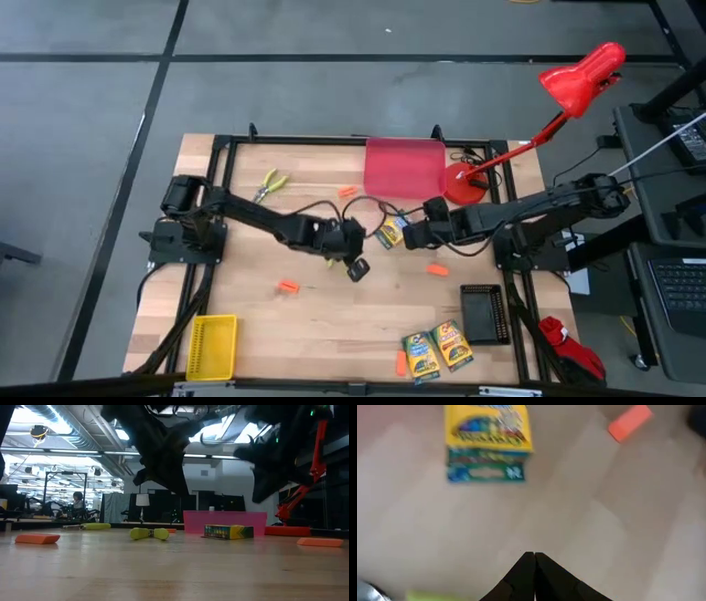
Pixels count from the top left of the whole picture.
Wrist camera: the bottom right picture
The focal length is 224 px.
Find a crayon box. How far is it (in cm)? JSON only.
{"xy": [488, 431], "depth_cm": 18.7}
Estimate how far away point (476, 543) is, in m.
0.187
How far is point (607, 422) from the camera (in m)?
0.255
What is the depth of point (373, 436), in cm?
18.7
